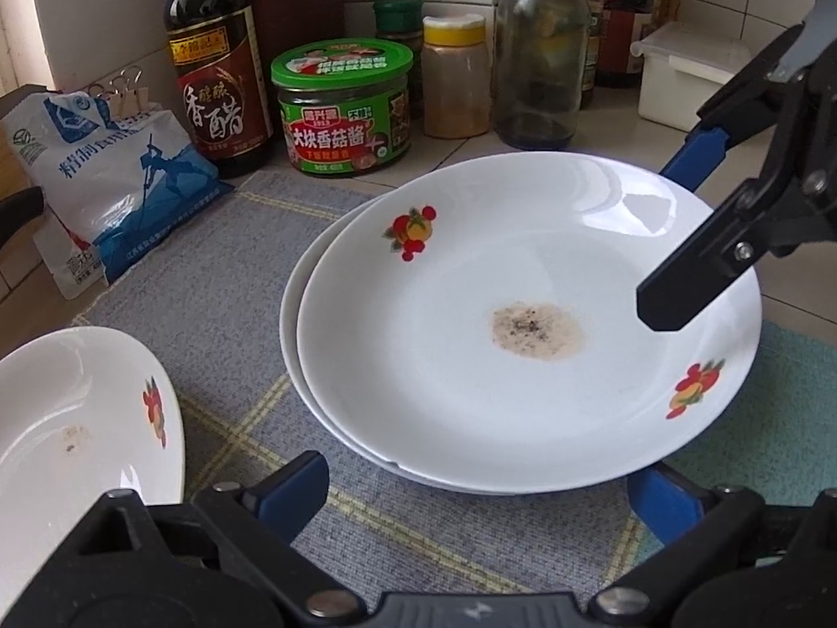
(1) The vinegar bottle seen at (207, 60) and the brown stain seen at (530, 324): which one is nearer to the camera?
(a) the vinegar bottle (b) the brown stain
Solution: (b)
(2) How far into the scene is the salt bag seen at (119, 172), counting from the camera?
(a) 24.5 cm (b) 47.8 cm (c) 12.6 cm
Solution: (a)
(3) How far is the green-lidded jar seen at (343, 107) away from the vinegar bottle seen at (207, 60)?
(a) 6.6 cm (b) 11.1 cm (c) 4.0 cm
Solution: (b)
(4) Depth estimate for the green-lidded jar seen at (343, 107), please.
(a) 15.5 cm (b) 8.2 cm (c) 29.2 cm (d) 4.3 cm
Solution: (c)
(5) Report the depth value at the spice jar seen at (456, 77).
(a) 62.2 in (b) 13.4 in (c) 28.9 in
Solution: (b)
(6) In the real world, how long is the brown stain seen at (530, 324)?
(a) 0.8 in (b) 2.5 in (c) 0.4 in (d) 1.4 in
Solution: (d)
